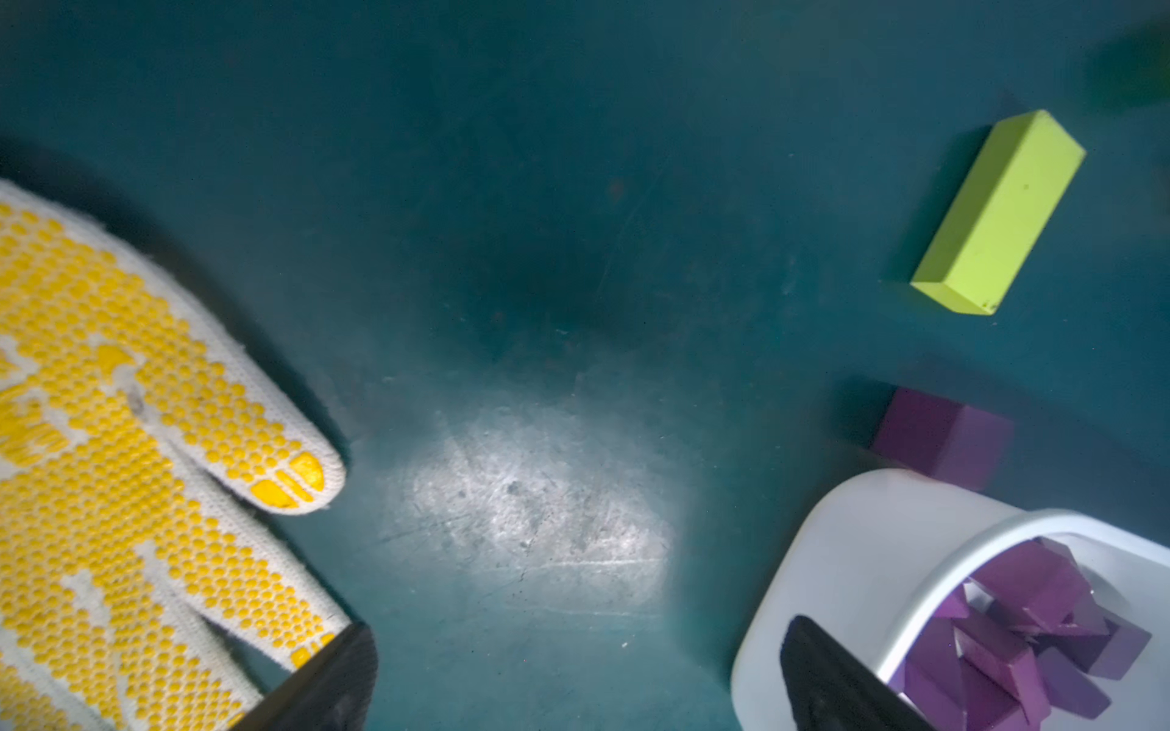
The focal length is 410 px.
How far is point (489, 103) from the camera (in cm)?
12.5
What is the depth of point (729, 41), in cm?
13.2
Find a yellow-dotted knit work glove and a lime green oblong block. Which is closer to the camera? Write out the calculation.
Yellow-dotted knit work glove: at (127, 412), depth ≈ 12.3 cm
Lime green oblong block: at (1000, 215), depth ≈ 14.8 cm
Compare the depths: 12.3 < 14.8
Closer to the camera: yellow-dotted knit work glove
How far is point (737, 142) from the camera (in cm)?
14.1
